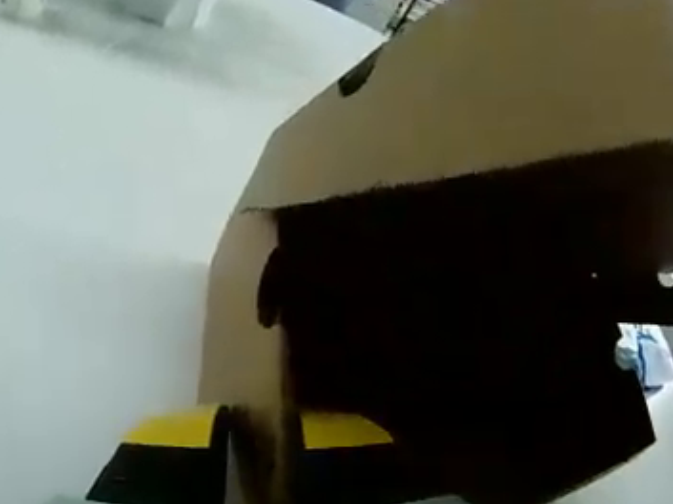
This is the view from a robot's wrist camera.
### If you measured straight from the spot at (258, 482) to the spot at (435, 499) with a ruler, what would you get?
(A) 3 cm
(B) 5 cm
B

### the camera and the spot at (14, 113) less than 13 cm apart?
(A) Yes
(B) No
B

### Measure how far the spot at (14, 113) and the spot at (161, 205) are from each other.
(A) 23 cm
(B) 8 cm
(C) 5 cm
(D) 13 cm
D

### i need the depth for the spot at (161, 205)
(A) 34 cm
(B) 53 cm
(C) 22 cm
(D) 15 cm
C

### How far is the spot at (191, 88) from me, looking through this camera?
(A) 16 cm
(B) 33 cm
B

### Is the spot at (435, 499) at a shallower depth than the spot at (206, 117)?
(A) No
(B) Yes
B

